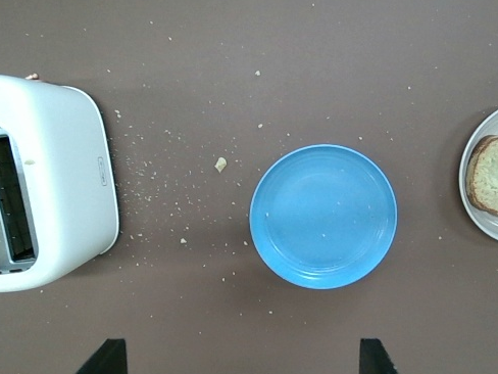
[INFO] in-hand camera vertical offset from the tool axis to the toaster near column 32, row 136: up 10.2cm
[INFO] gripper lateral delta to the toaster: left 22.2cm
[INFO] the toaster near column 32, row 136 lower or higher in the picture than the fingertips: higher
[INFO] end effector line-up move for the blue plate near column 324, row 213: right 8.4cm / up 0.7cm
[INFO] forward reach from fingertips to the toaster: 22.8cm
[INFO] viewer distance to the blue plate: 54.6cm
